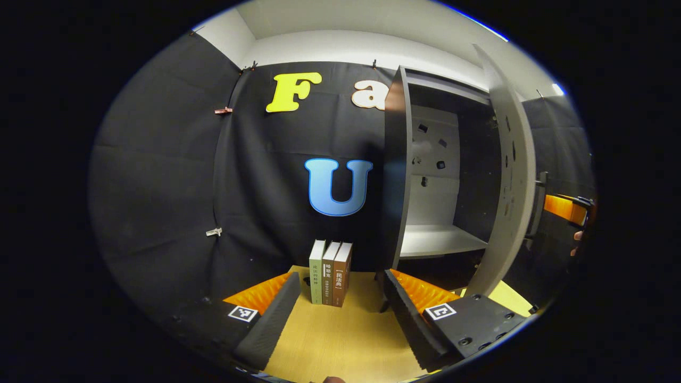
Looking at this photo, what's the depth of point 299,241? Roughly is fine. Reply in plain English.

Its depth is about 85 cm.

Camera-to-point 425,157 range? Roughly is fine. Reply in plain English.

Looks like 69 cm.

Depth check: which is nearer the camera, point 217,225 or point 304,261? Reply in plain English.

Looks like point 217,225.

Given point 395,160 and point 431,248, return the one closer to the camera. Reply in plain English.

Point 431,248, I think.

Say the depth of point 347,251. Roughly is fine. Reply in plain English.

58 cm.

